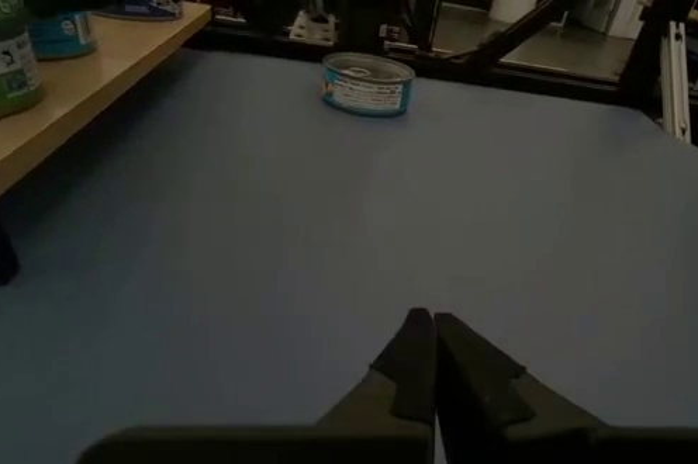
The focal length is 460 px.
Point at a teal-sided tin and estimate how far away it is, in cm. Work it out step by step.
Location: (369, 82)
Edge pixels: (324, 79), (410, 91)
Size in pixels = sqrt((410 - 324)^2 + (91 - 79)^2) = 87 px
Real size ≈ 7.7 cm
Depth = focal length * real size / size in pixels = 460 * 7.7 / 87 = 40.7 cm
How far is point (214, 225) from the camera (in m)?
0.24
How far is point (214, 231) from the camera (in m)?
0.23
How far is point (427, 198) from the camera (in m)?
0.30
